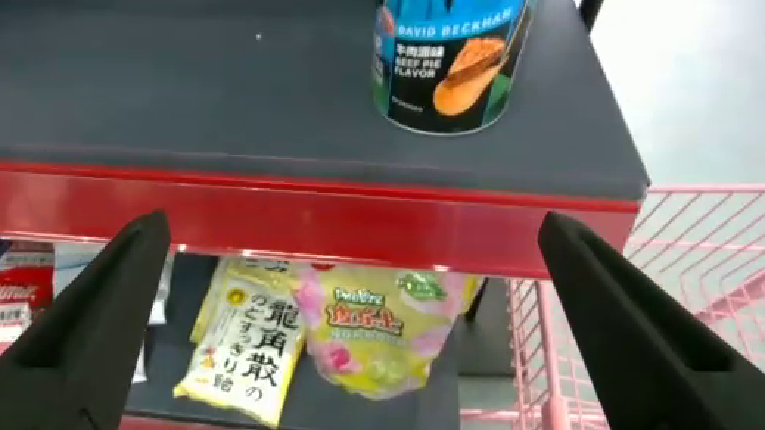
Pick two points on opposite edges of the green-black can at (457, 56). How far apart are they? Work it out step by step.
Actual size ≈ 5.9 cm
Endpoints: (375, 56), (516, 56)
Size in pixels = 516 - 375 = 141 px
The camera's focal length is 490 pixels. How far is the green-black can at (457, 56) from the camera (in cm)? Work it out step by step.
Distance = focal length · actual size / size in pixels = 490 · 5.9 / 141 = 20.5 cm
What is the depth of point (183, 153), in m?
0.221
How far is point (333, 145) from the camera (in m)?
0.221
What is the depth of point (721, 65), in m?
1.556
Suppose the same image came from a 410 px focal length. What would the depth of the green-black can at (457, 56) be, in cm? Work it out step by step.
Distance = focal length · actual size / size in pixels = 410 · 5.9 / 141 = 17.2 cm
